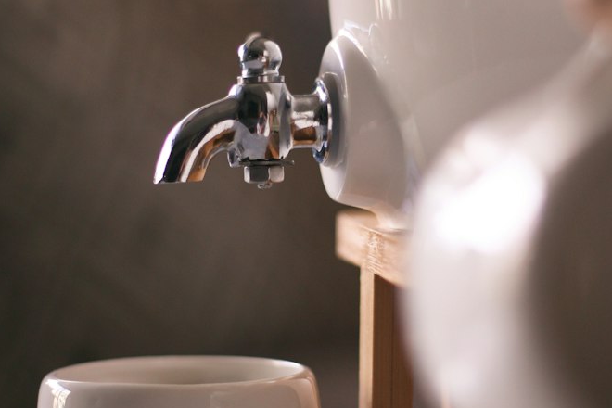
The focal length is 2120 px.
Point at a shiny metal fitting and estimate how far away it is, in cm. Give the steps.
Location: (250, 124)
Edge pixels: (156, 172), (325, 85)
Size in pixels = √((325 - 156)² + (172 - 85)²) = 190 px
Real size ≈ 5.6 cm
Distance from the camera = focal length × real size / size in pixels = 2120 × 5.6 / 190 = 62.5 cm
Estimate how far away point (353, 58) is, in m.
0.607
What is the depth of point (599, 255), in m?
0.424
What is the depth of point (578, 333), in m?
0.423
